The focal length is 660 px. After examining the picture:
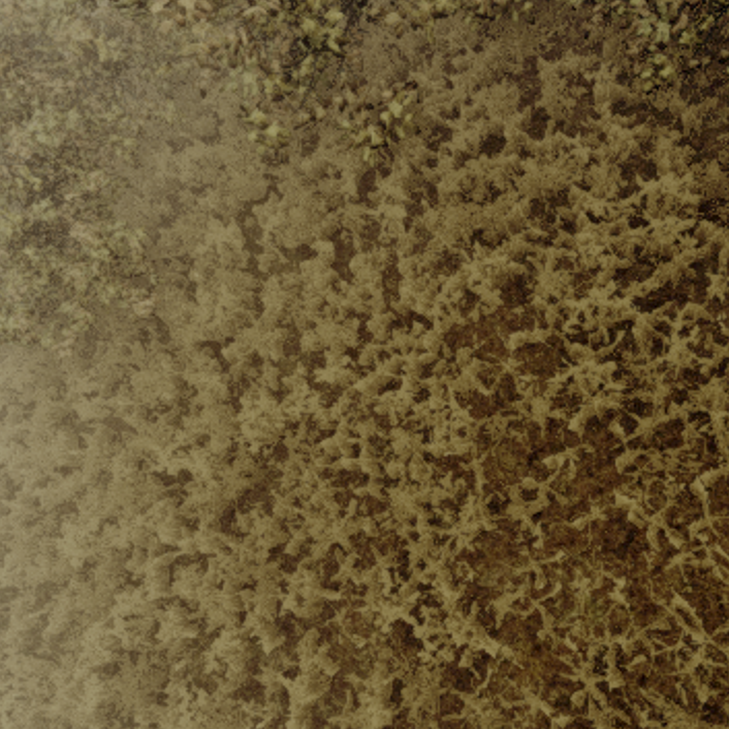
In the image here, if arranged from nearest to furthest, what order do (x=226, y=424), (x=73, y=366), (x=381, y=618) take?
(x=381, y=618), (x=226, y=424), (x=73, y=366)

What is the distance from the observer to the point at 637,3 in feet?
19.0

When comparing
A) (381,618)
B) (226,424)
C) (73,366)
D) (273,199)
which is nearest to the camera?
(381,618)

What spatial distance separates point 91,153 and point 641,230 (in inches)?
282

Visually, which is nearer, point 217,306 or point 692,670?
point 692,670

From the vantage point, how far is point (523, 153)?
7549 millimetres

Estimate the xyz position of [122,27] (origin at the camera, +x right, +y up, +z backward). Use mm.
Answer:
(-3196, 4463, -8381)

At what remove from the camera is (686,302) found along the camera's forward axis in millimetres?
6371

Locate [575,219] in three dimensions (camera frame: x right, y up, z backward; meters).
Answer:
(2.25, 1.57, -7.05)

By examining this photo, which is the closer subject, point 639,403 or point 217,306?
point 639,403

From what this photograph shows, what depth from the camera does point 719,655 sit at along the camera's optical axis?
18.3 ft

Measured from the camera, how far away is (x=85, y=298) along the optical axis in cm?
802

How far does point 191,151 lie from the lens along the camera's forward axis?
9.14 meters

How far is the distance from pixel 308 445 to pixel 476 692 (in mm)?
3055

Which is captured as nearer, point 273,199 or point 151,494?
point 151,494

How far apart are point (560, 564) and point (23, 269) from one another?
21.8 ft

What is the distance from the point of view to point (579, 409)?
6531 millimetres

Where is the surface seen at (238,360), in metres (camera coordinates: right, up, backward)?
(-1.61, 0.08, -8.40)

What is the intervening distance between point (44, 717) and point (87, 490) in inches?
107

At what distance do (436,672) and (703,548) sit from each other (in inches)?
105

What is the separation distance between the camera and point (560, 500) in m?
6.10

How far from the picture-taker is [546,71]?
741 cm

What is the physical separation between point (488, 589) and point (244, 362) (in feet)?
12.6
